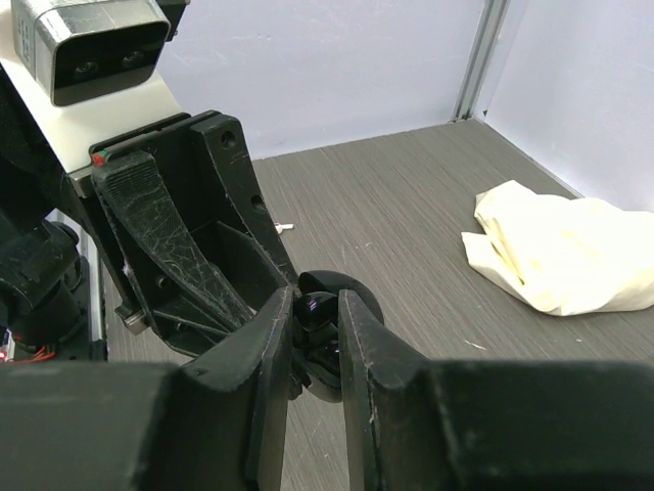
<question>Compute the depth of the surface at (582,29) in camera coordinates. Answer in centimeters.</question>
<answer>60 centimeters</answer>
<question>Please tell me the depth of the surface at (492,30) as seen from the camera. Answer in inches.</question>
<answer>29 inches</answer>
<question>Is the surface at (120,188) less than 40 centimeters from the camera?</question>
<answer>yes</answer>
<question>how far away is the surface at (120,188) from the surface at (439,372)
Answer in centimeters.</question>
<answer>14 centimeters</answer>
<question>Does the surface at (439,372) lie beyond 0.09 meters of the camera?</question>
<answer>no</answer>
